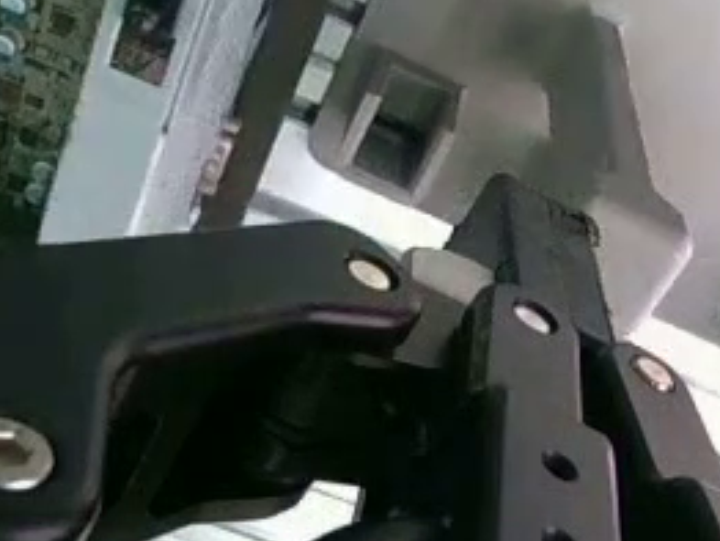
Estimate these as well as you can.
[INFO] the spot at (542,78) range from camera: 36 centimeters.
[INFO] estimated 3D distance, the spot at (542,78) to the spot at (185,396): 28 centimeters.
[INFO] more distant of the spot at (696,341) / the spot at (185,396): The spot at (696,341).
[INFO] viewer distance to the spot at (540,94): 36 centimeters.
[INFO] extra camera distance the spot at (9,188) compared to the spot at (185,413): 29 centimeters.
